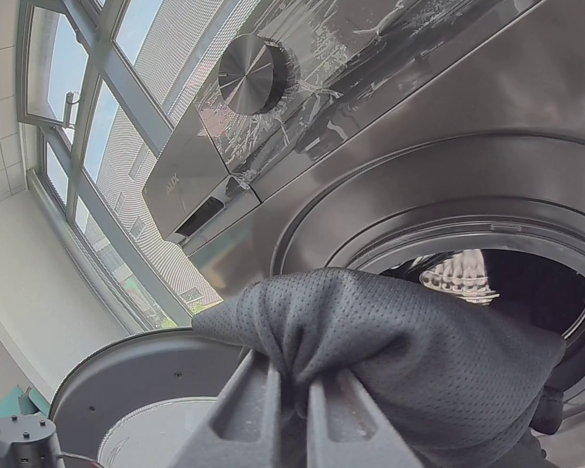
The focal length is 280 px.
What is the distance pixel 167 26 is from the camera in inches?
40.85

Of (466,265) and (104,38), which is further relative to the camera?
(104,38)

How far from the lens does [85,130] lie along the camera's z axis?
1.797 metres

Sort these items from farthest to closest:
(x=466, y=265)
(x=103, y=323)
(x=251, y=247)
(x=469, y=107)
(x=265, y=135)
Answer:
(x=103, y=323)
(x=466, y=265)
(x=251, y=247)
(x=265, y=135)
(x=469, y=107)

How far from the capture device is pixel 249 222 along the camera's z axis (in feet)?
0.937

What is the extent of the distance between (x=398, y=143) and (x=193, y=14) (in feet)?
4.236

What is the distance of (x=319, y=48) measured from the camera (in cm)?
15.0

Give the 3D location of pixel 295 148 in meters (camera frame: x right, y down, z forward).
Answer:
(0.002, -0.065, 0.205)

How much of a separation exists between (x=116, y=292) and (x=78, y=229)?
969 millimetres

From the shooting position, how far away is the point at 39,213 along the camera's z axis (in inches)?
113.75

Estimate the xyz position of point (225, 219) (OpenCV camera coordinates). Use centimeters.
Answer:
(-7.3, -1.5, 30.1)

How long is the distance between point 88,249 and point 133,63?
2835 mm

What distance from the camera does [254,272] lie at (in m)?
0.339

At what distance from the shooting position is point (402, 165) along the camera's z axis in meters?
0.181

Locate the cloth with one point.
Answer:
(405,346)

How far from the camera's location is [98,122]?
1700mm

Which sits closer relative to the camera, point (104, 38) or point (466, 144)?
point (466, 144)

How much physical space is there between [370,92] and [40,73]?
115.30 inches
